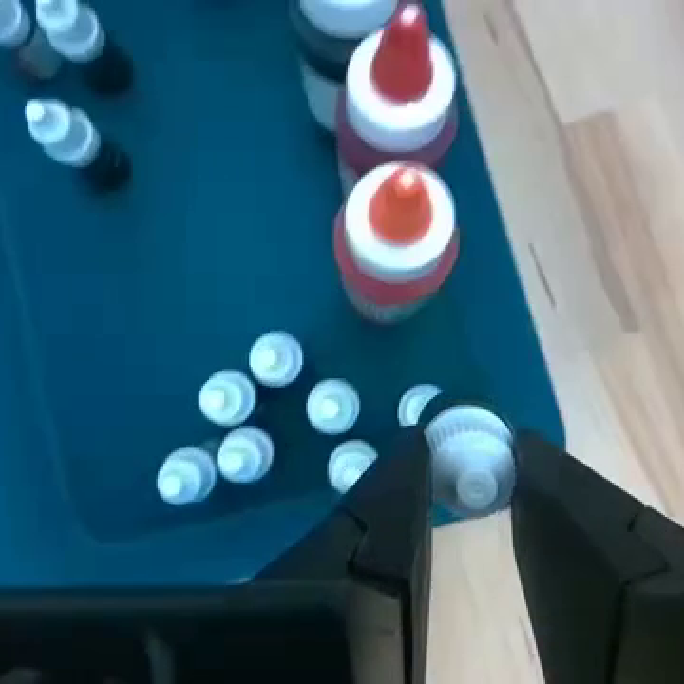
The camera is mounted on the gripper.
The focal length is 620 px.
The span of the small white-capped bottle at 227,390 from edge to edge is 2 centimetres.
Measured across, the white bottle cap at 247,449 comes to 2 centimetres.
The actual distance between the small white-capped bottle at 227,390 and the white bottle cap at 247,449 is close to 2 centimetres.
